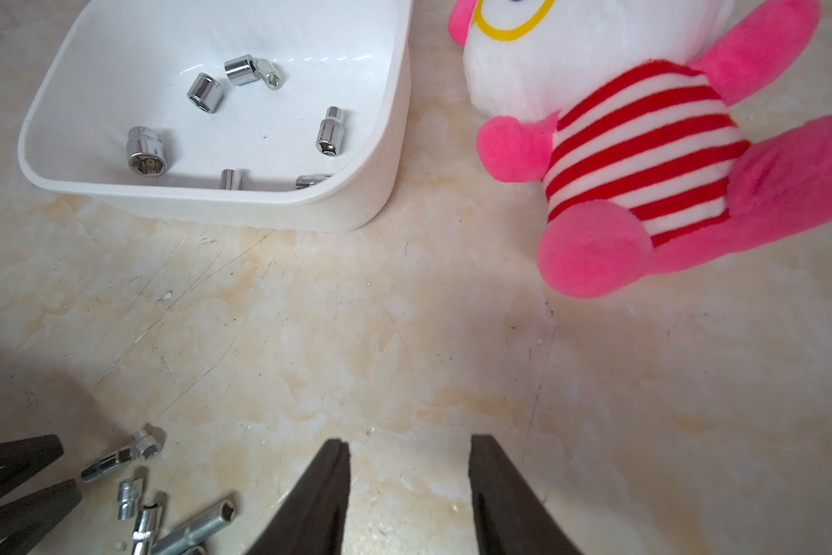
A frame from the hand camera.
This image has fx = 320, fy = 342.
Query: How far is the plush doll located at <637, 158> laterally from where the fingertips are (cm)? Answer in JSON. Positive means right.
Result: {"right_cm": 9.6}
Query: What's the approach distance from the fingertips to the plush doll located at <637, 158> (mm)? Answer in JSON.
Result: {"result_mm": 79}
